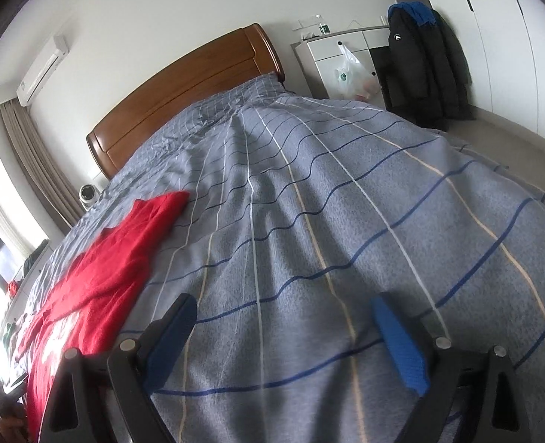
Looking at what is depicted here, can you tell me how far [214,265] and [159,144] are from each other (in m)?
1.377

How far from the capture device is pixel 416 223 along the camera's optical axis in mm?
112

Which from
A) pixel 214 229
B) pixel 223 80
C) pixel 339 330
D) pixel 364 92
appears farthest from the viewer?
pixel 223 80

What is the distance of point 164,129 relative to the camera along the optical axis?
1.345m

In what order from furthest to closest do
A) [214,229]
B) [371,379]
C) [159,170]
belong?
[159,170]
[214,229]
[371,379]

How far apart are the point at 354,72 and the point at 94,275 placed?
5.168 ft

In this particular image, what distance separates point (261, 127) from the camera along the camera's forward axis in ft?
1.268

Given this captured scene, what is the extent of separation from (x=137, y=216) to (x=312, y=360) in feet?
1.162

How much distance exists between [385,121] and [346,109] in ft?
0.377

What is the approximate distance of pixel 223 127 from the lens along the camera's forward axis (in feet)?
2.687

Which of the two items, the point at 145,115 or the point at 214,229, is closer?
the point at 214,229

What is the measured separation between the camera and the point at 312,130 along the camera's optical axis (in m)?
0.251

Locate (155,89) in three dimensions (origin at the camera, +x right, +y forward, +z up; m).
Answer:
(-0.941, 1.448, 1.063)

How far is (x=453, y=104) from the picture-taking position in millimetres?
1060

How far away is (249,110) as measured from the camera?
72.0 cm

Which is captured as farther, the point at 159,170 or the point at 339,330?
the point at 159,170

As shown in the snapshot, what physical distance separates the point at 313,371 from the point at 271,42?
79.84 inches

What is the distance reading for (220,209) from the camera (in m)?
0.252

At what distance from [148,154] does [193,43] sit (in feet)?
3.245

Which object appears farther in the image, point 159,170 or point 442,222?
point 159,170

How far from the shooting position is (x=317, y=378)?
0.079 metres

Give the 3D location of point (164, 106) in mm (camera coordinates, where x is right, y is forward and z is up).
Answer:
(-862, 1513, 910)

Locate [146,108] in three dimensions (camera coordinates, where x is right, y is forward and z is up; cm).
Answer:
(-103.2, 150.8, 92.4)
